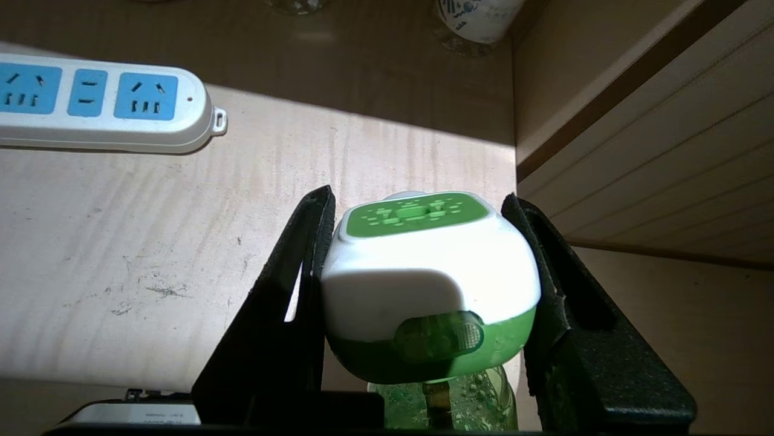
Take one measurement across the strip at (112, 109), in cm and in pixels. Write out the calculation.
Physical size: about 5.5 cm
Edge pixels: (110, 149), (115, 63)
Size in the image = sqrt((115 - 110)^2 + (149 - 63)^2) = 86 px
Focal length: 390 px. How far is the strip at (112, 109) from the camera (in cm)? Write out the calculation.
Depth = focal length * physical size / size in the image = 390 * 5.5 / 86 = 24.9 cm
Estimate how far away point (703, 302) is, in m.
1.164
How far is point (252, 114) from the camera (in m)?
0.288
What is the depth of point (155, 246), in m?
0.245
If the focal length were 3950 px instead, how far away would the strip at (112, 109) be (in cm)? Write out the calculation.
Depth = focal length * physical size / size in the image = 3950 * 5.5 / 86 = 252.6 cm
